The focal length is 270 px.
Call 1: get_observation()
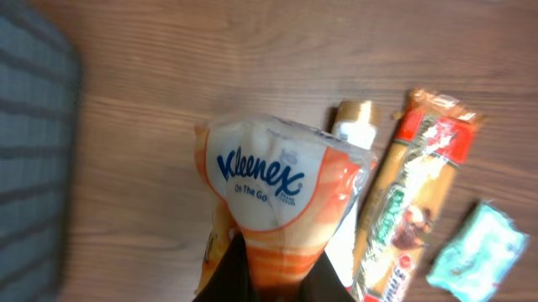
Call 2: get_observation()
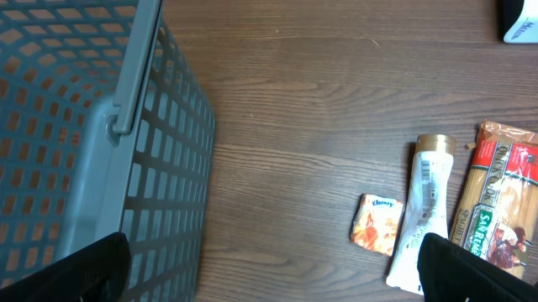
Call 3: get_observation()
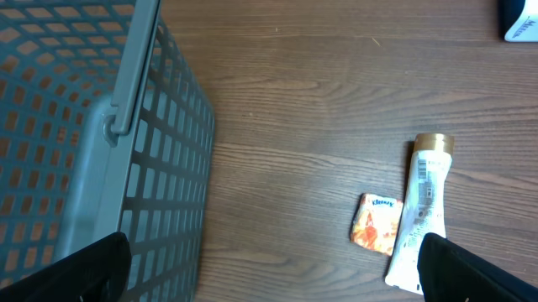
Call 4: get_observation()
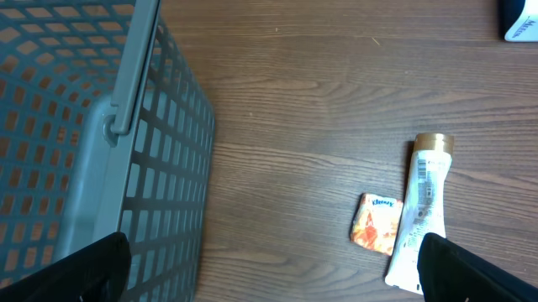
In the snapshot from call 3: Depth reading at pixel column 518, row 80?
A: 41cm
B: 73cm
A
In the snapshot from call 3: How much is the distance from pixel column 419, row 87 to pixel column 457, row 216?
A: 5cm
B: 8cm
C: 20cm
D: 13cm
C
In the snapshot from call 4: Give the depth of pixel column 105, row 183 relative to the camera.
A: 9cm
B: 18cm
B
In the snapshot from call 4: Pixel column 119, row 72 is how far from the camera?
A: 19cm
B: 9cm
A
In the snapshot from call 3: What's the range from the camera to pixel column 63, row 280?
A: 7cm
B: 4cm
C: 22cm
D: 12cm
A
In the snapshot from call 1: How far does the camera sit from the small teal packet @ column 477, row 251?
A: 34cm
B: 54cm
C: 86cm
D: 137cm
A
